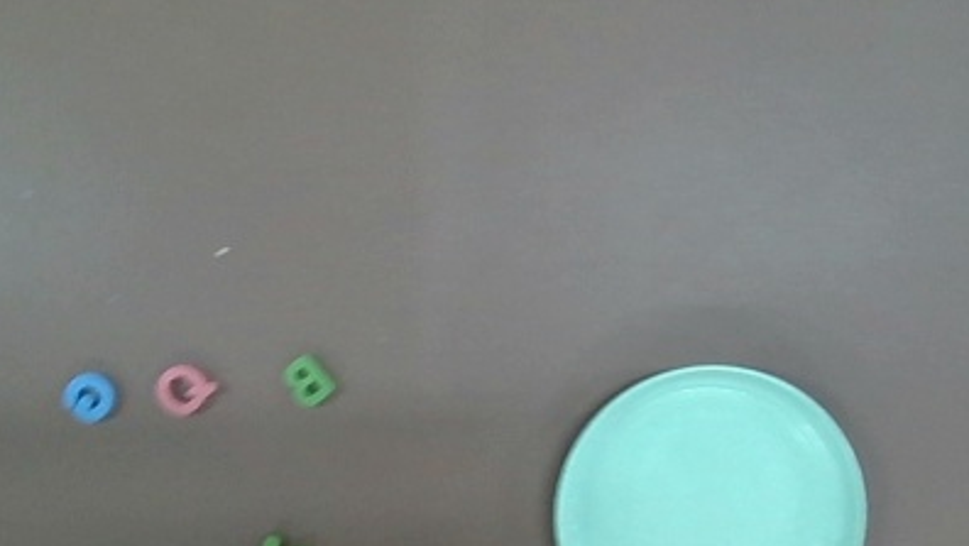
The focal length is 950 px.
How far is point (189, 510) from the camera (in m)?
0.642
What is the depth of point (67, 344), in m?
0.629
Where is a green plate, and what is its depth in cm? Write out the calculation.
Location: (713, 493)
Edges: (556, 516), (865, 516)
Apparent span = 865 - 556 = 309 px
Real span ≈ 19.9 cm
Depth = focal length × real span / apparent span = 950 × 19.9 / 309 = 61.2 cm
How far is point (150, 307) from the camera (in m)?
0.625
